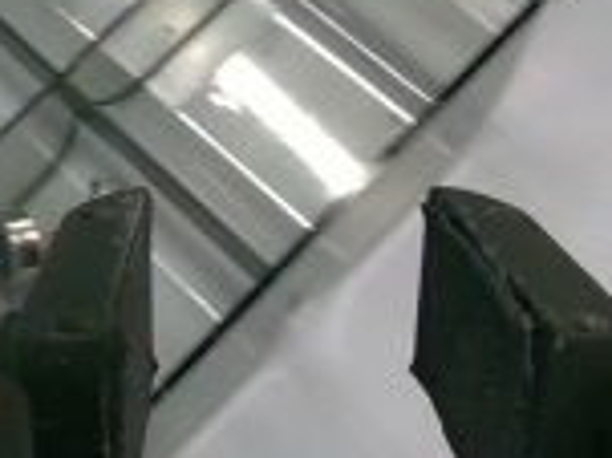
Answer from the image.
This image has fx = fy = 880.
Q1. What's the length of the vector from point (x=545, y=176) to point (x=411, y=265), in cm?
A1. ~3.3 cm

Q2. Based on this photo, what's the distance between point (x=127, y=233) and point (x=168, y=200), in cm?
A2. The distance is about 8.9 cm.

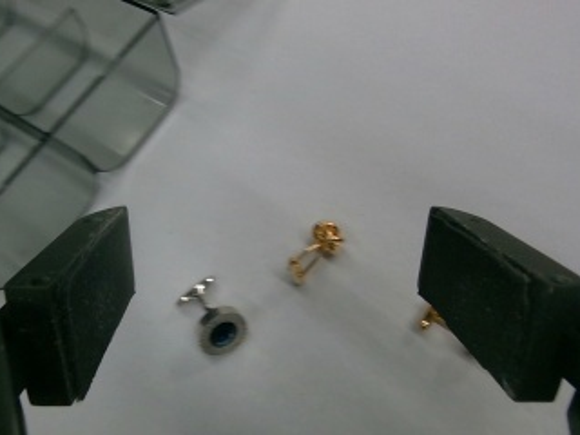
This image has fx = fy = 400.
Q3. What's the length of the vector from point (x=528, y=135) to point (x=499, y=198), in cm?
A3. ~3.5 cm

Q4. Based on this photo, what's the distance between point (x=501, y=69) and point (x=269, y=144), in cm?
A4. The distance is about 11.4 cm.

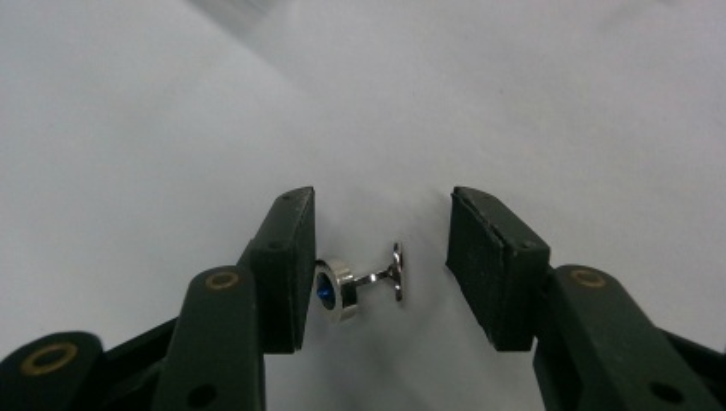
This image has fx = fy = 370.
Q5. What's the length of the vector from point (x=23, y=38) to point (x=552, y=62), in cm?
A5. ~17.9 cm

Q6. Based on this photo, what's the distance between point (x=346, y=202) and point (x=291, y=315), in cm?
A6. The distance is about 4.9 cm.

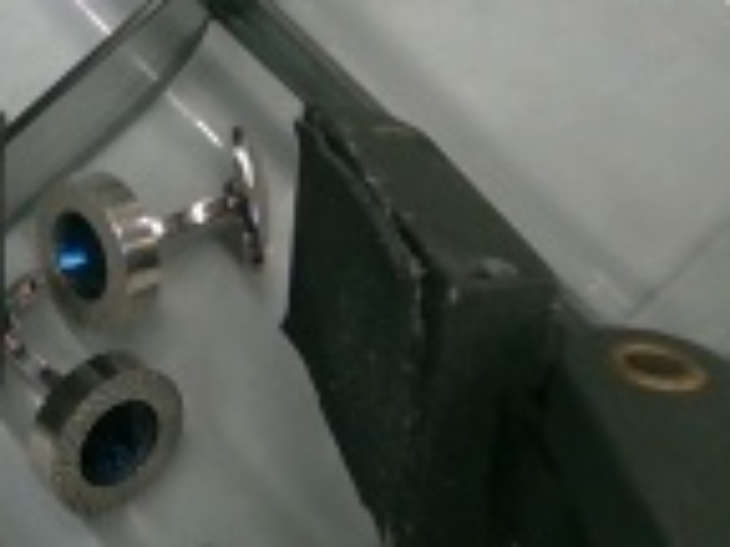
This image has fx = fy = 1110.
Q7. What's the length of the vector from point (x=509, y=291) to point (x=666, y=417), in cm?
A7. ~1.1 cm

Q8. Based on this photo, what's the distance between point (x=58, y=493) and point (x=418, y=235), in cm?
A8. The distance is about 6.1 cm.

